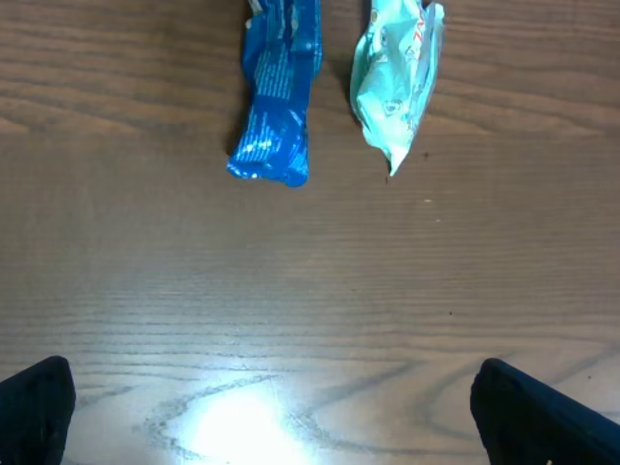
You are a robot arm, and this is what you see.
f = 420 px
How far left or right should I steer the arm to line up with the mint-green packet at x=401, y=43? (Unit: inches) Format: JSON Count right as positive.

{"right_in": 3.4}

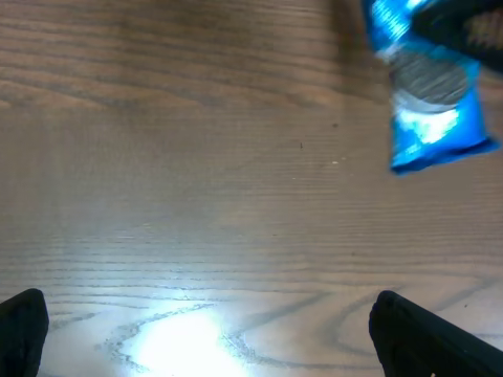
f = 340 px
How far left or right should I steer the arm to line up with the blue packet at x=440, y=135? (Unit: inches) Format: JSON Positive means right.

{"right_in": 6.3}

